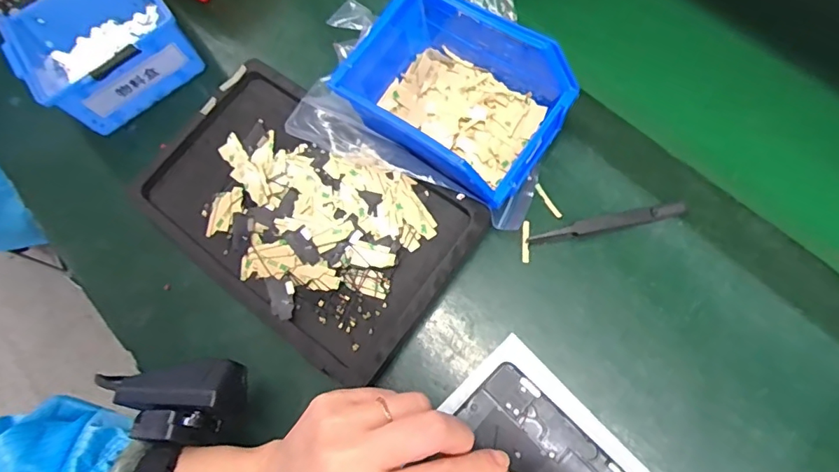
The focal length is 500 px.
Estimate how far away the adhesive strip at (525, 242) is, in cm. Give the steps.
Opposite edges: (526, 220), (525, 263)
Real size parallel to the image plane ≈ 3.2 cm
Size in pixels = √((526 - 525)² + (263 - 220)²) = 43 px
Distance from the camera = focal length · real size / size in pixels = 500 · 3.2 / 43 = 37.2 cm
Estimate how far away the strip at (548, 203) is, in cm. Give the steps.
Opposite edges: (535, 184), (560, 218)
Real size parallel to the image plane ≈ 3.1 cm
Size in pixels = √((560 - 535)² + (218 - 184)²) = 42 px
Distance from the camera = focal length · real size / size in pixels = 500 · 3.1 / 42 = 36.9 cm
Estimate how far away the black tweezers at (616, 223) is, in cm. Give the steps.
Opposite edges: (528, 239), (686, 206)
Real size parallel to the image plane ≈ 11.5 cm
Size in pixels = √((686 - 528)² + (239 - 206)²) = 161 px
Distance from the camera = focal length · real size / size in pixels = 500 · 11.5 / 161 = 35.7 cm
